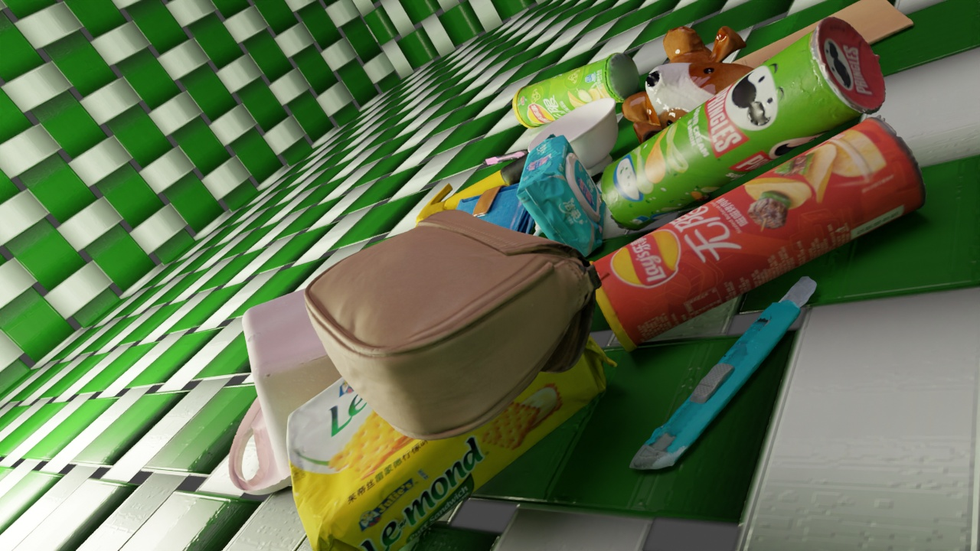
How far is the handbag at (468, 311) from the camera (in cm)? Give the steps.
Edge pixels: (340, 377), (582, 257)
Actual span: about 17.3 cm
Apparent span = sqrt((582 - 340)^2 + (377 - 257)^2) = 270 px
Focal length: about 700 px
Distance = focal length * actual span / apparent span = 700 * 17.3 / 270 = 44.9 cm
